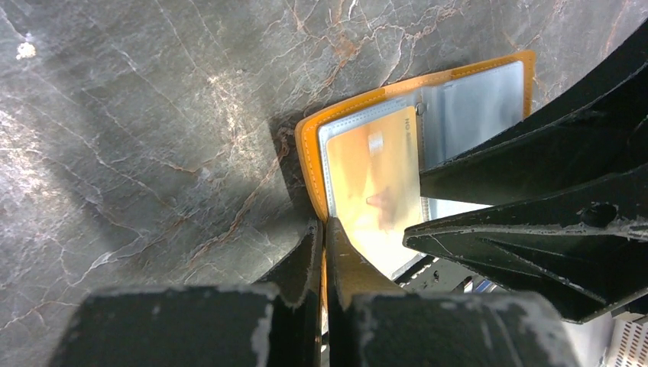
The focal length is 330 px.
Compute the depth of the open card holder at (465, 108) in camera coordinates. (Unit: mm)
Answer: 181
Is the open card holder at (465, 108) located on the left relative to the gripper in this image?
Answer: No
